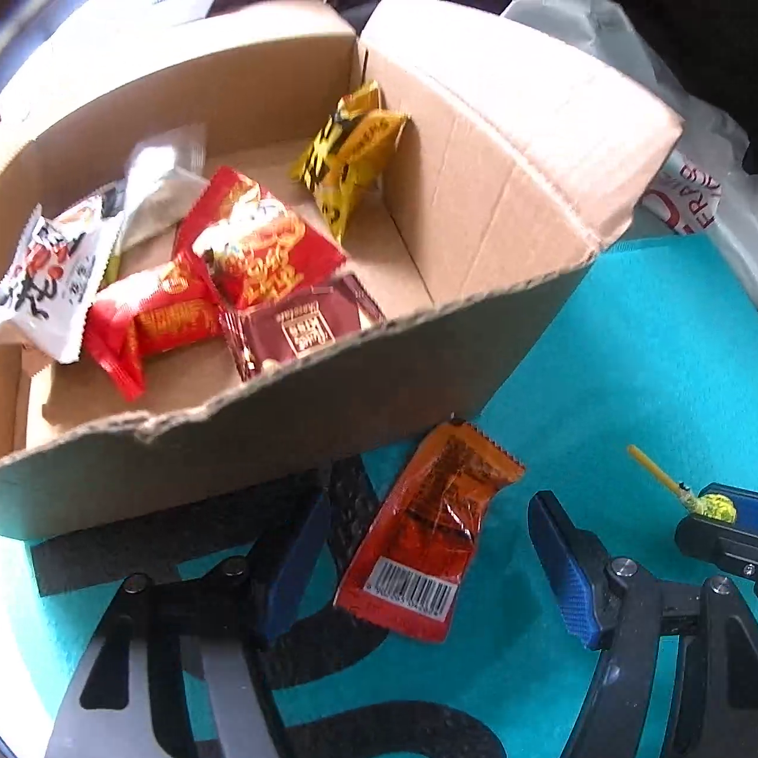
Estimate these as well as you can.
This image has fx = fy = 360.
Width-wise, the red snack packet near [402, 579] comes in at 1.4 inches.
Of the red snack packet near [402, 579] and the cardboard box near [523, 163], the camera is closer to the cardboard box.
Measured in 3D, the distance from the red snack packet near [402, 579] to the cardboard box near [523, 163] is 5.1 inches.
